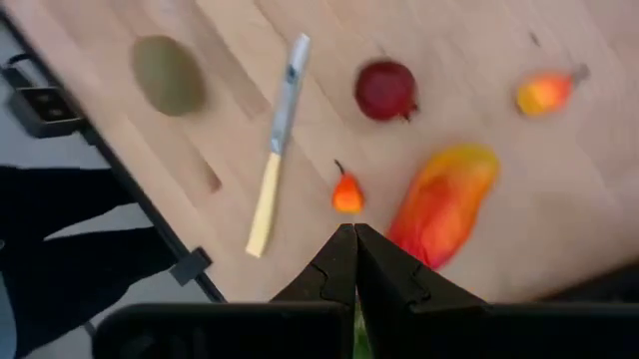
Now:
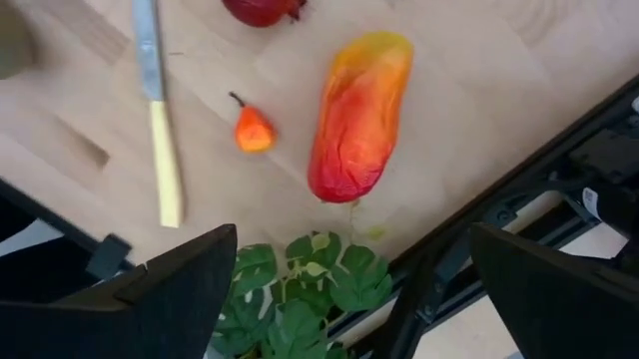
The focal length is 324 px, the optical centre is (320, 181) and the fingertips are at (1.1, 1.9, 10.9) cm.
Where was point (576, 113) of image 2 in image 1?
[635, 248]
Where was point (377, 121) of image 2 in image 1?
[458, 217]
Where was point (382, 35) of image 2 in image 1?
[475, 149]
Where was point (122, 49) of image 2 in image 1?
[262, 110]
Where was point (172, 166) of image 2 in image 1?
[270, 206]
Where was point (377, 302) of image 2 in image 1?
out of view
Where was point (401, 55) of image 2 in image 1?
[489, 169]
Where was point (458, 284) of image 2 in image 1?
out of view
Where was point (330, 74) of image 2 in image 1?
[425, 168]
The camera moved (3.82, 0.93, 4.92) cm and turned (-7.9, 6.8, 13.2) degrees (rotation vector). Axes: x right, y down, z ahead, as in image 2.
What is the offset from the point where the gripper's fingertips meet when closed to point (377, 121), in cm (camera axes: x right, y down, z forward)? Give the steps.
In image 1: (458, 217)
Lens distortion: small
Without the rotation = (458, 217) rotated by (7.9, -6.8, -13.2) degrees = (414, 145)
Parallax in x = 414 - 377 = 37 px
Pixels from centre = 414 - 320 = 94 px
Depth = (focal length * move right - pixels from centre * move ahead) / parallax = (324 * 3.82 - 94 * 4.92) / 37 = (1237.68 - 462.48) / 37 = 775.2 / 37 = 21.0 cm
Right of the camera = (x - centre x) * depth / focal length = (377 - 320) * 21.0 / 324 = 3.7 cm
Down from the camera = (y - centre y) * depth / focal length = (121 - 181) * 21.0 / 324 = -3.9 cm
From the fingertips = (right, down, depth) - fingertips = (3.7, -3.9, 21.0) - (1.1, 1.9, 10.9) = (2.6, -5.8, 10.1) cm
Between the fingers? no
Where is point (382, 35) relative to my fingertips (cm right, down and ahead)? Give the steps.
In image 1: (475, 149)
Lens distortion: small
Without the rotation = (475, 149) rotated by (7.9, -6.8, -13.2) degrees = (418, 76)
Parallax in y = 76 - 35 = 41 px
Pixels from centre = 76 - 181 = -105 px
Depth = (focal length * move down - pixels from centre * move ahead) / parallax = (324 * 0.93 - (-105) * 4.92) / 41 = (301.32 - (-516.6)) / 41 = 817.92 / 41 = 19.9 cm
Right of the camera = (x - centre x) * depth / focal length = (382 - 320) * 19.9 / 324 = 3.8 cm
Down from the camera = (y - centre y) * depth / focal length = (35 - 181) * 19.9 / 324 = -9.0 cm
From the fingertips = (right, down, depth) - fingertips = (3.8, -9.0, 19.9) - (1.1, 1.9, 10.9) = (2.7, -10.9, 9.0) cm
Between the fingers? no
